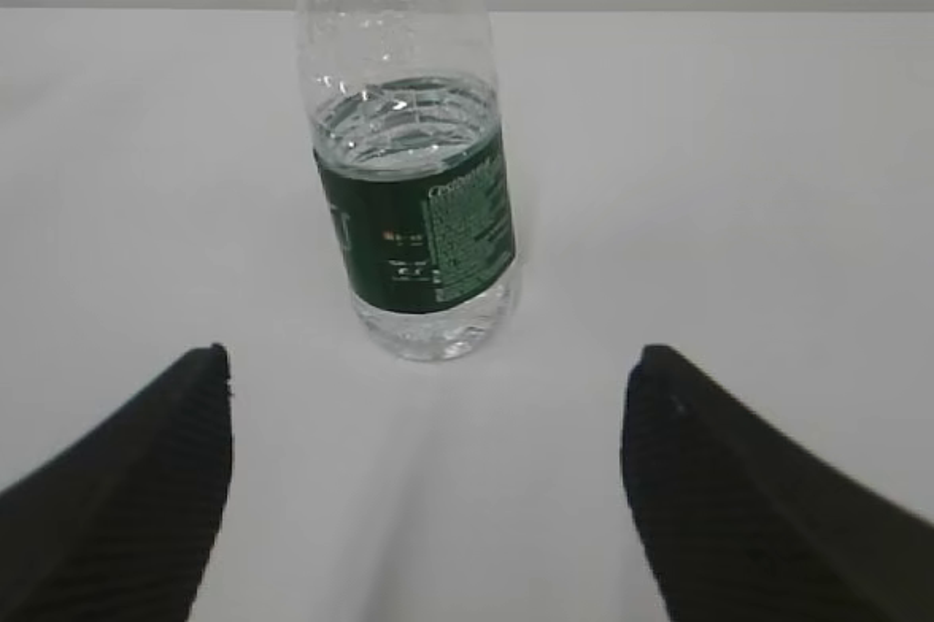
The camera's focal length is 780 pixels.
From the tips of the fingers, how far forward along the approach axis is the bottle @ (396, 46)?
0.120 meters

What vertical correction in the tool frame aligns the tool tip with the bottle?
0.025 meters up

What side-to-side motion aligns the claw with the bottle?
0.005 meters left

